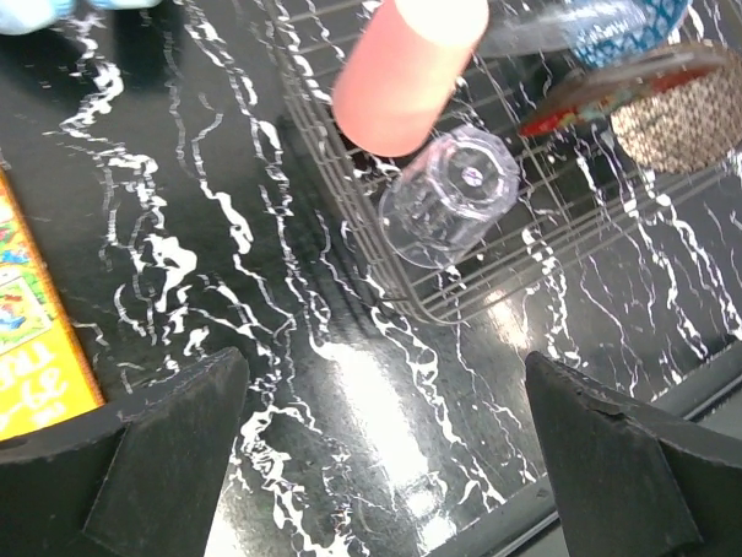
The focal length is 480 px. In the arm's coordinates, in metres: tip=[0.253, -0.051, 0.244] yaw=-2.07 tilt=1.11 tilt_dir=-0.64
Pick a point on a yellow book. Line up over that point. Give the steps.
Yellow book: pixel (47, 383)
Spot straight below the gripper: (306, 386)
Error right in the image ≈ -0.166 m
Error up in the image ≈ -0.004 m
Image right, in the arm's axes = (cos(yaw), sin(yaw)) = (cos(-2.07), sin(-2.07)) = (-0.479, -0.878)
Image up, in the arm's axes = (-sin(yaw), cos(yaw)) = (0.878, -0.479)
Move = error right × image right + error up × image up = -0.166 × (-0.479, -0.878) + (-0.004) × (0.878, -0.479) = (0.076, 0.148) m
Target = tip + move = (0.253, -0.051) + (0.076, 0.148) = (0.329, 0.097) m
Distance to move = √(0.076² + 0.148²) = 0.166 m
Lined up before the move (within 0.02 m)? 0.166 ≥ 0.02, so no
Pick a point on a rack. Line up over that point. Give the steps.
Rack: pixel (584, 195)
Spot straight below the gripper: (306, 386)
Error right in the image ≈ 0.267 m
Error up in the image ≈ 0.197 m
Image right, in the arm's axes = (cos(yaw), sin(yaw)) = (cos(-2.07), sin(-2.07)) = (-0.479, -0.878)
Image up, in the arm's axes = (-sin(yaw), cos(yaw)) = (0.878, -0.479)
Move = error right × image right + error up × image up = 0.267 × (-0.479, -0.878) + 0.197 × (0.878, -0.479) = (0.045, -0.329) m
Target = tip + move = (0.253, -0.051) + (0.045, -0.329) = (0.298, -0.380) m
Distance to move = √(0.045² + (-0.329)²) = 0.332 m
Lined up before the move (within 0.02 m)? 0.332 ≥ 0.02, so no
